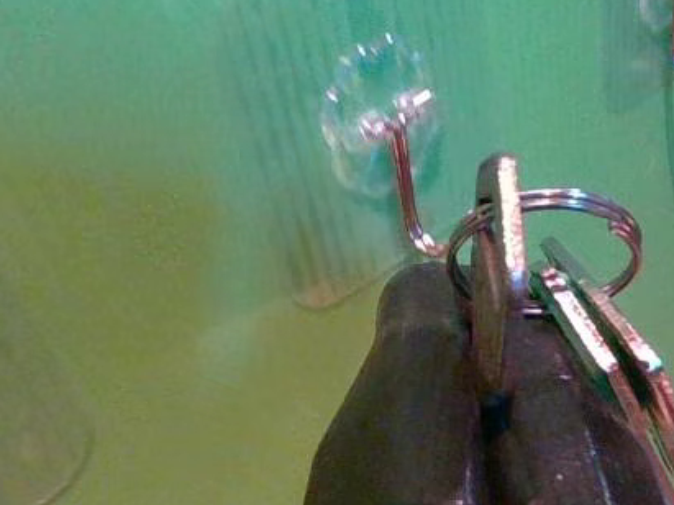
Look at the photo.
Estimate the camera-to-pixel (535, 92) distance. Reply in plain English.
The camera is 0.162 metres from pixel (535, 92).
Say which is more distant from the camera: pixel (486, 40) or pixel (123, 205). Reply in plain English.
Pixel (486, 40) is the more distant one.
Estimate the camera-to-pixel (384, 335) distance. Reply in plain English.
0.080 metres or so.
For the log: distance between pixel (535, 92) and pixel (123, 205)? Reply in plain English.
Roughly 0.103 metres in a straight line.
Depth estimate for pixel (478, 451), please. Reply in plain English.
Maybe 0.063 metres.
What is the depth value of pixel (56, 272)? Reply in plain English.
Somewhere near 0.108 metres.
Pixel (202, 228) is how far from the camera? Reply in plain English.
About 0.120 metres.
